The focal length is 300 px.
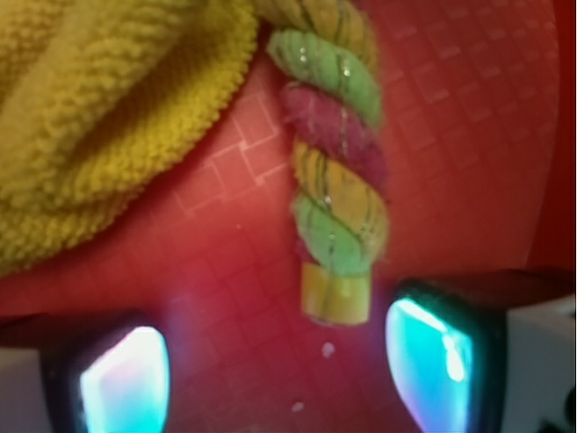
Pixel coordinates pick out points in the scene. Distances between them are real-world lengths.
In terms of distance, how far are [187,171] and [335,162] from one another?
32 millimetres

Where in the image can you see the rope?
[334,180]

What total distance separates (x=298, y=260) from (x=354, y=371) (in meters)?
0.029

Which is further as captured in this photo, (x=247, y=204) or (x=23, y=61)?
(x=247, y=204)

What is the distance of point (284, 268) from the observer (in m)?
0.065

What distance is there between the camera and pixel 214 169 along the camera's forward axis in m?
0.063

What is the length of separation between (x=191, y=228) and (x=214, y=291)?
0.047 ft

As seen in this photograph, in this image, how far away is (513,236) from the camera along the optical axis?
6.8 cm

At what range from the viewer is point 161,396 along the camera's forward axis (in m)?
0.061

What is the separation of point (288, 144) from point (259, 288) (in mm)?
32

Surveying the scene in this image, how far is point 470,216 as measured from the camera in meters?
0.068

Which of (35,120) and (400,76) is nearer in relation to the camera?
(35,120)

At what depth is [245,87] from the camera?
64mm

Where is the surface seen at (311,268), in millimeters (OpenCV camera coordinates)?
(7, 9, 55)

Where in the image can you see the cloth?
[109,118]

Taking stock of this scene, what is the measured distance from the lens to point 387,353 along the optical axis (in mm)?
67

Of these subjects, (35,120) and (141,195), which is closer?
(35,120)

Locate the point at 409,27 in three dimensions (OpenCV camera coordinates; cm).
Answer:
(3.2, -4.5, 6.6)

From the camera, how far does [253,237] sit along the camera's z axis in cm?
6.4
